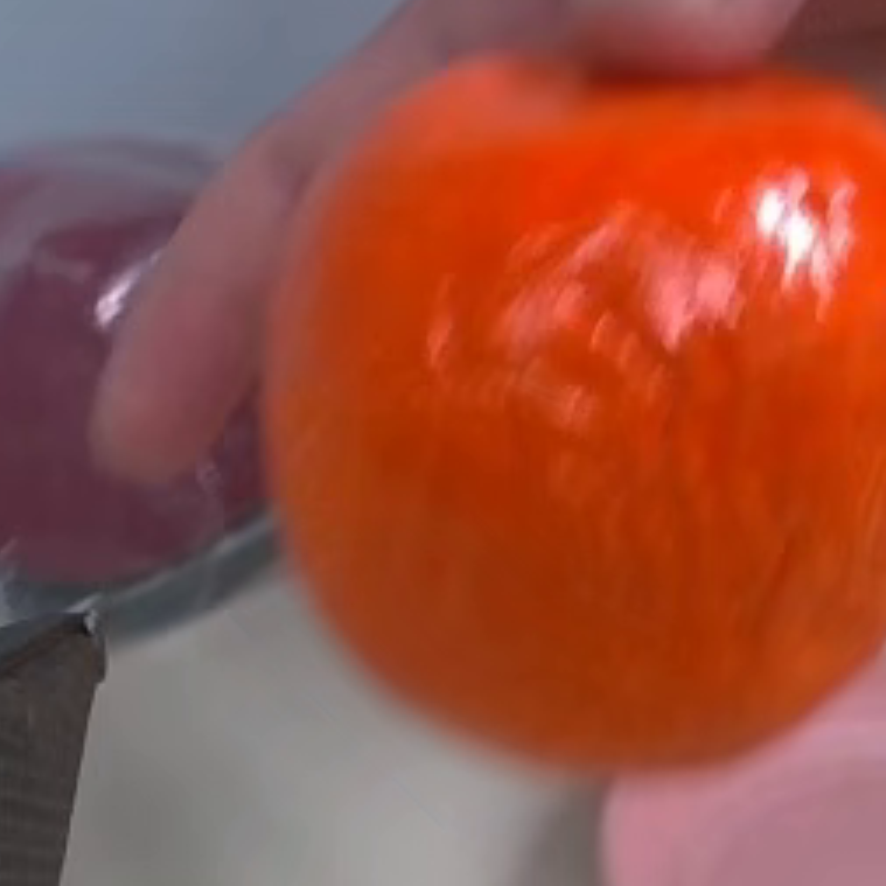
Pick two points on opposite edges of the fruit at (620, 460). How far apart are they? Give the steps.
True span ≈ 5.2 cm
Opposite edges: (599, 764), (646, 87)
Span in the image = √((646 - 599)² + (764 - 87)²) = 679 px
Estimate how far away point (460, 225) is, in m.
0.10
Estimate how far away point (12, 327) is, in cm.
40.7
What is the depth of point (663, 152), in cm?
9.9
